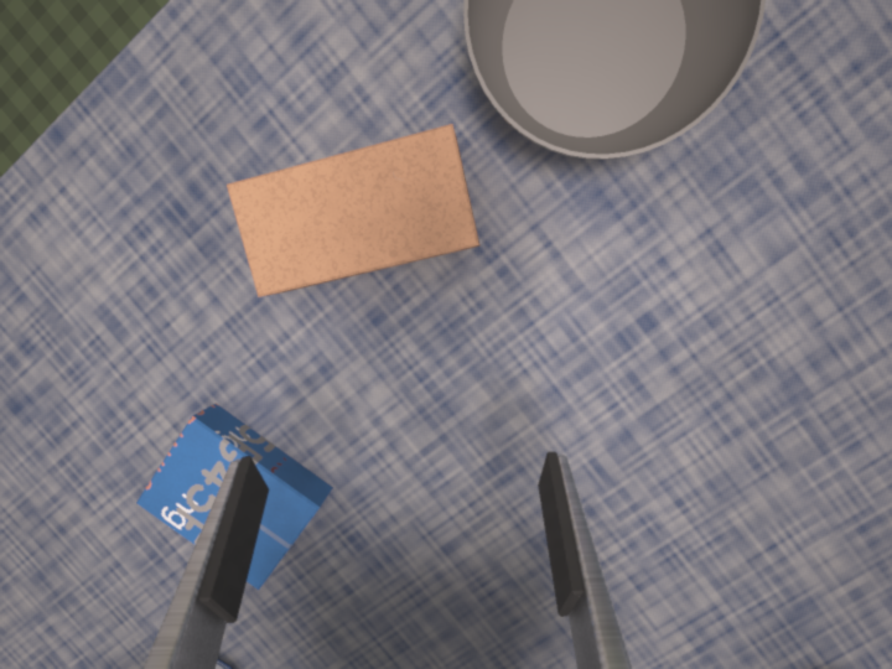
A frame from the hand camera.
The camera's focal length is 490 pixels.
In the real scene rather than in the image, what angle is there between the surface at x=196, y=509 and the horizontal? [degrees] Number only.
0
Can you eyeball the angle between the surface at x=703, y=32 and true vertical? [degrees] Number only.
31
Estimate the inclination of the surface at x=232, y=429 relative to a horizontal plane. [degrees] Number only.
90
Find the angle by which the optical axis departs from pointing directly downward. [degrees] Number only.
10
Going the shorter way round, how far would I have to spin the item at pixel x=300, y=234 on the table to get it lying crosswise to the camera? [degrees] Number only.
13
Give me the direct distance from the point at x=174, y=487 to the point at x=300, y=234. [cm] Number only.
11
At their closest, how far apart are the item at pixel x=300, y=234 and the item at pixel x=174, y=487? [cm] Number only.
6
